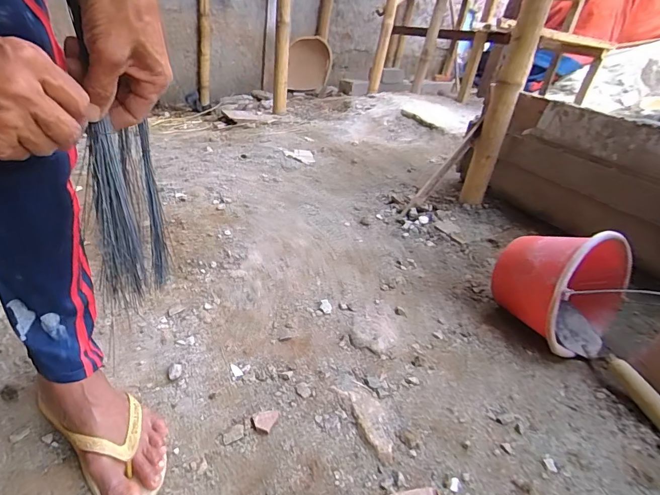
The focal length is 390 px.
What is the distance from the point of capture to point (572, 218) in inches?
45.85

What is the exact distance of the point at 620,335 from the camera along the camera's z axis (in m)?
0.934

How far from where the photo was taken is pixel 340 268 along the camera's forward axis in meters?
0.940

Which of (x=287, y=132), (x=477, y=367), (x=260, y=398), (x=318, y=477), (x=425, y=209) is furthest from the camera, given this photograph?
(x=287, y=132)

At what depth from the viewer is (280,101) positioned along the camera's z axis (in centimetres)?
212.0

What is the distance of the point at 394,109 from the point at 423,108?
154 mm

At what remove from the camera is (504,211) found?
1.270 meters

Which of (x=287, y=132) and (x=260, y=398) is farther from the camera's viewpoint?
(x=287, y=132)

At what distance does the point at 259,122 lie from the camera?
1.967m

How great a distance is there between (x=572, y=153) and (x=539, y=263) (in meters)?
0.471

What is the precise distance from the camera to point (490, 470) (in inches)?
22.95

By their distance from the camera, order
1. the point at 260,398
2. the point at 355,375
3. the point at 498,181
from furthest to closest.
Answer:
1. the point at 498,181
2. the point at 355,375
3. the point at 260,398

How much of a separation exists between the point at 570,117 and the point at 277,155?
0.946 meters

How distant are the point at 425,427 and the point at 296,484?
0.220 meters

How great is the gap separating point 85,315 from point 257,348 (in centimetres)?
30.9

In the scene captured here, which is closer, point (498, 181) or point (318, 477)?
point (318, 477)

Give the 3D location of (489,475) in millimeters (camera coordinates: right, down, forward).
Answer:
(221, 321, 576)

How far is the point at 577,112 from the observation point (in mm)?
1108

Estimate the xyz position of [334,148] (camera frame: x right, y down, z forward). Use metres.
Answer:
(0.012, -0.434, 1.705)

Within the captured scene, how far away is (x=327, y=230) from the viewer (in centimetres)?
108.9

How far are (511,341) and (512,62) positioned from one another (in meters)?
0.730

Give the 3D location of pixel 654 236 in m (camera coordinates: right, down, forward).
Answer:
(0.777, -0.027, 1.034)

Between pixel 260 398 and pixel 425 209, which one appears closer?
pixel 260 398
